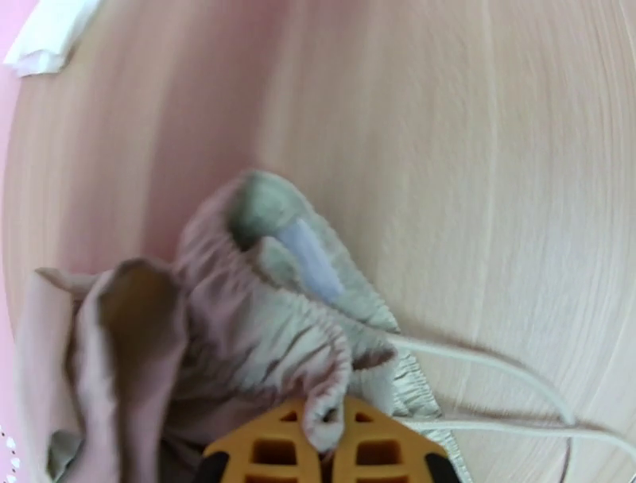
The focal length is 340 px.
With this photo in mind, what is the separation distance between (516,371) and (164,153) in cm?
20.4

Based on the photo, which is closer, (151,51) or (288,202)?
(288,202)

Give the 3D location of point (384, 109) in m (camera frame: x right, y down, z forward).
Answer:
(0.025, -0.057, 0.126)

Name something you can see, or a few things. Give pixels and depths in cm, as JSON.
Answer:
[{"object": "cream-beige garment", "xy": [238, 341], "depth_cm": 10.2}]

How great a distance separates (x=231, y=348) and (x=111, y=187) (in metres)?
0.14

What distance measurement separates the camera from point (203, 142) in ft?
0.49

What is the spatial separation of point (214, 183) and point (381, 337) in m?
0.10

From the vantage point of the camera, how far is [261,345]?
101mm

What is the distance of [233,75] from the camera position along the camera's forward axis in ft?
0.47

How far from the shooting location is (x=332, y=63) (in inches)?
5.09

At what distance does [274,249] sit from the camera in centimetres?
12.2

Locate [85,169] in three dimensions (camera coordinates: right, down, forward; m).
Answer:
(-0.164, -0.054, 0.180)

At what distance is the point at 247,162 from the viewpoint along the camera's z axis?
0.14 metres

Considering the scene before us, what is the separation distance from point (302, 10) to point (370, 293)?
0.14m

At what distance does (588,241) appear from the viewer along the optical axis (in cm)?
10.8

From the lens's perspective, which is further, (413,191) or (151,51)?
(151,51)

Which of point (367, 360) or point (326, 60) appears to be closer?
point (367, 360)

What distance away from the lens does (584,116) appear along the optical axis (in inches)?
3.96
